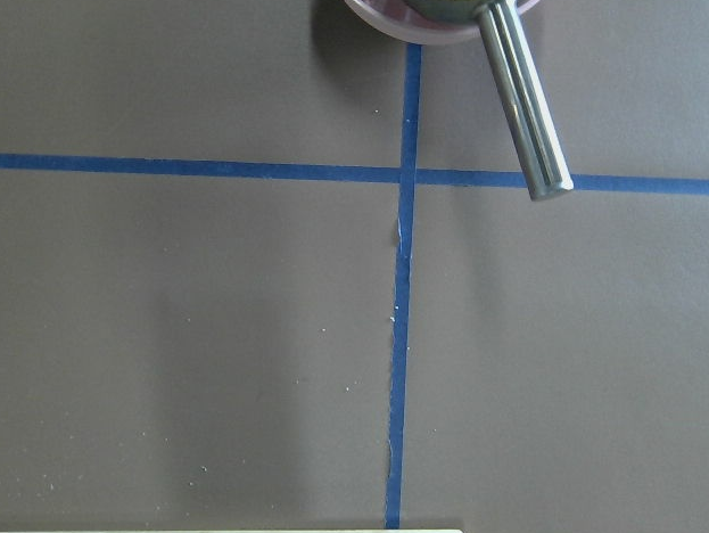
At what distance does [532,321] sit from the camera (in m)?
0.35

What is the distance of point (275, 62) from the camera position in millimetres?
343

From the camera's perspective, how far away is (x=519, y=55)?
9.48 inches

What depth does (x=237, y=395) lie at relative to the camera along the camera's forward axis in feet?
1.17

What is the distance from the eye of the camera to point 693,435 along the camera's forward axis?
0.36 metres

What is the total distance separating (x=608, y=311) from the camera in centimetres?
35.4

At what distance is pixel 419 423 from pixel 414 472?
34 mm

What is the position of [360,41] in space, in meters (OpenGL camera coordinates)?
(0.004, 0.147, -0.343)

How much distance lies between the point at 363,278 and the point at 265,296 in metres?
0.07

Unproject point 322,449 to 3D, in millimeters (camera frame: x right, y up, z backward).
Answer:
(-22, -124, -357)

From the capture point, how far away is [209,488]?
359 millimetres

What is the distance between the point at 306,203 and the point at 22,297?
7.87 inches

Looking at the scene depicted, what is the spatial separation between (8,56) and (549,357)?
409mm

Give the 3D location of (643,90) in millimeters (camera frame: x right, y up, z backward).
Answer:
(191, 116, -346)

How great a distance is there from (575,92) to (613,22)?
5.2 cm

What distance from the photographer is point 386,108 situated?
345mm

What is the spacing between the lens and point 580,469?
0.36m

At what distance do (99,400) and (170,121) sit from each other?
0.19 metres
